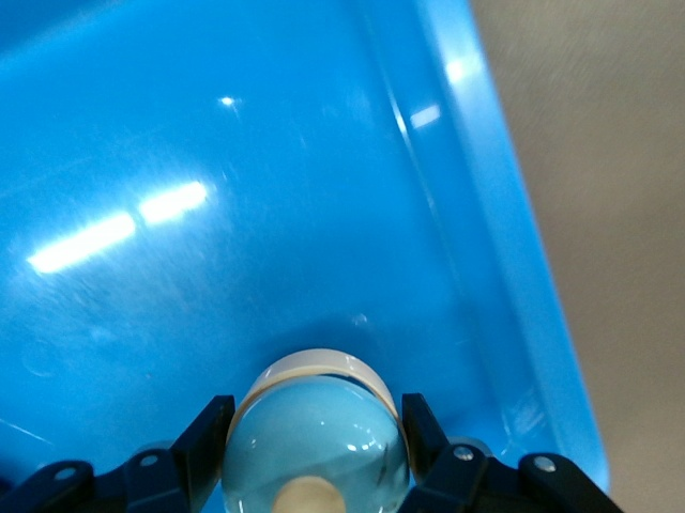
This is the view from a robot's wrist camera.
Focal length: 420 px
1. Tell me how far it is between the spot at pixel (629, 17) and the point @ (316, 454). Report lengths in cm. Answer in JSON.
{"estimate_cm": 17.3}
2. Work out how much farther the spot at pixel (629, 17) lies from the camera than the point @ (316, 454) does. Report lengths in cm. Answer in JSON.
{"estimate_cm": 2.5}
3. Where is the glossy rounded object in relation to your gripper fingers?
It is between my two gripper fingers.
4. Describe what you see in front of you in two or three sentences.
I see a shiny blue plastic tray or bin with bright light reflections on it, and a plain brownish surface beyond its edge. Between my black gripper fingers is a glossy, rounded light blue object with a cream-coloured rim and a cream circle on it. The rest of the tray in view looks empty.
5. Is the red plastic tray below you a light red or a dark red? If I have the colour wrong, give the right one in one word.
Blue
